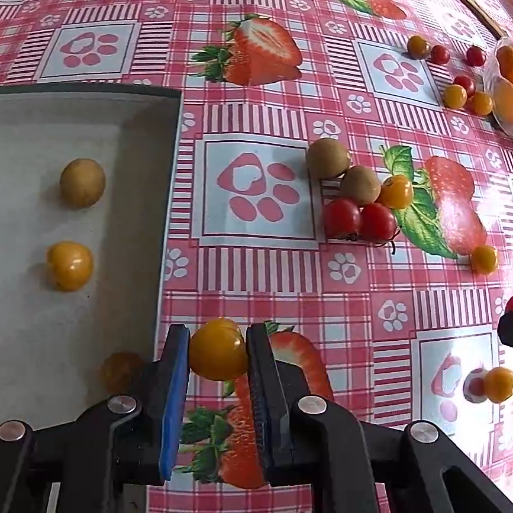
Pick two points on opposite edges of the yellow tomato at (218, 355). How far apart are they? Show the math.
Real size ≈ 2.1 cm
Edges: (218, 318), (218, 381)
Size in pixels = 381 - 318 = 63 px
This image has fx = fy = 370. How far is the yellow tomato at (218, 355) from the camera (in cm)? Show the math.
Depth = focal length * real size / size in pixels = 370 * 2.1 / 63 = 12.3 cm
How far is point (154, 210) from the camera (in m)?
0.199
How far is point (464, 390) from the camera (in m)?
0.176
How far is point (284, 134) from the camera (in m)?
0.225
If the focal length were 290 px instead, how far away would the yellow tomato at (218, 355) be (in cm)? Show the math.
Depth = focal length * real size / size in pixels = 290 * 2.1 / 63 = 9.7 cm
